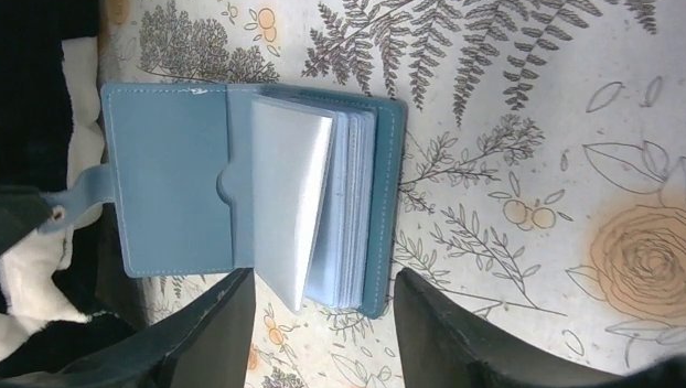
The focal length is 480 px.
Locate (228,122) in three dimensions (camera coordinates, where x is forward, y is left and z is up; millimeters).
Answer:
(241, 58, 36)

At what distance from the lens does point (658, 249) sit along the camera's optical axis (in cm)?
15.8

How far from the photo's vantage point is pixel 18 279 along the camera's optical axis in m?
0.292

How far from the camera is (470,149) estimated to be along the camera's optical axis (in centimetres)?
18.9

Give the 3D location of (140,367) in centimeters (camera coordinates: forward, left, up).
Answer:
(7.0, 3.1, -2.6)

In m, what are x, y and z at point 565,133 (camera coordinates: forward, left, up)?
(0.167, -0.076, 0.020)

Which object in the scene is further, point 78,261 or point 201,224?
point 78,261

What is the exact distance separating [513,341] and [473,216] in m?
0.110

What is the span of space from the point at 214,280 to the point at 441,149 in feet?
0.645

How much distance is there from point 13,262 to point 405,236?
0.812 ft

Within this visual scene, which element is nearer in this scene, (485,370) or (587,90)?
(485,370)

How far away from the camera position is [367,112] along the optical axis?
0.202m

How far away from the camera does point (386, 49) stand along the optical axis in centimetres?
20.2

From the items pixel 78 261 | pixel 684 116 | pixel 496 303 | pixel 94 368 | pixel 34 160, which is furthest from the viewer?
pixel 78 261

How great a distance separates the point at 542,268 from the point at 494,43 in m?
0.085

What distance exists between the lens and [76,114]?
324 millimetres

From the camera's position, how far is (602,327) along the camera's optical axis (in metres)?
0.174

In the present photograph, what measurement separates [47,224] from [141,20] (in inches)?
6.04

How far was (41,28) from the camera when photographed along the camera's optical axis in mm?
268

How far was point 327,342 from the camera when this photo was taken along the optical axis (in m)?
0.268

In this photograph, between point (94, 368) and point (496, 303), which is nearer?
point (94, 368)

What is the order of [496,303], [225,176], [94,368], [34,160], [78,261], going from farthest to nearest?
[78,261]
[34,160]
[225,176]
[496,303]
[94,368]

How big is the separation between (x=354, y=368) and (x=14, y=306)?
0.750 feet
